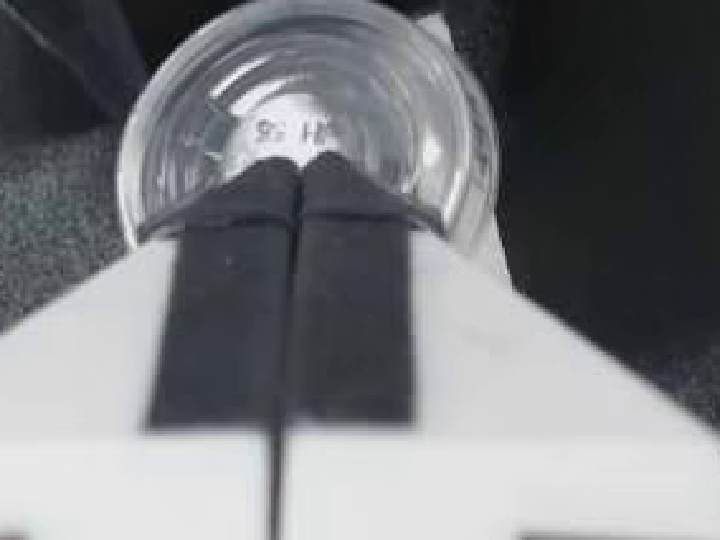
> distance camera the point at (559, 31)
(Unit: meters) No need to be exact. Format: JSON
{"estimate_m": 0.23}
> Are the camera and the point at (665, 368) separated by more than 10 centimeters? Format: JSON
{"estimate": true}
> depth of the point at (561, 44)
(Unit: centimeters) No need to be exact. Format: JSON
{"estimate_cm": 22}
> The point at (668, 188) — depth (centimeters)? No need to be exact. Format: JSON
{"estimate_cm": 21}
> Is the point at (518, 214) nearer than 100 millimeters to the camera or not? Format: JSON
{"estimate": false}
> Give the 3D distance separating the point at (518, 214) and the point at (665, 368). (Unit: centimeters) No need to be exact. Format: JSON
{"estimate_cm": 3}
